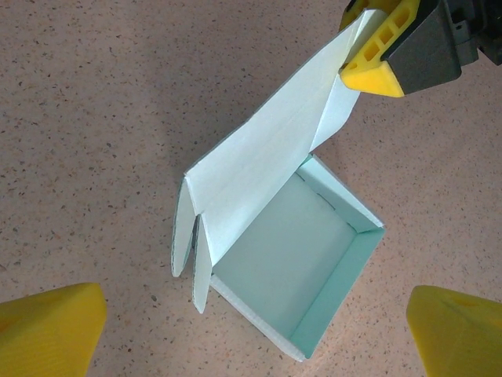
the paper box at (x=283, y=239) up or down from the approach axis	down
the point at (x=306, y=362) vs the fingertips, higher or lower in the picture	lower
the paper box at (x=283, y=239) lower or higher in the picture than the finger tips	higher
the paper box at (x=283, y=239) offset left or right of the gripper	right by 28 millimetres
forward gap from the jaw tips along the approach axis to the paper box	182 millimetres
